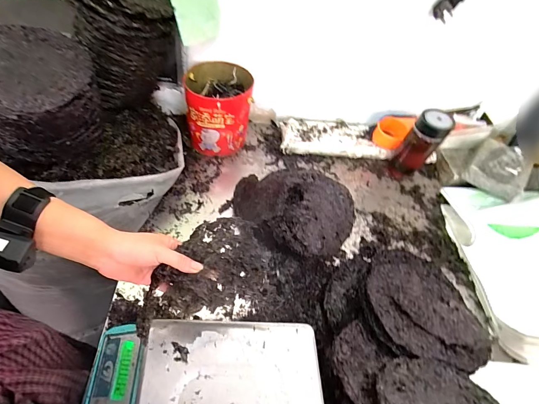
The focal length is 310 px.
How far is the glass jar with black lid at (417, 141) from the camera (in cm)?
77.6
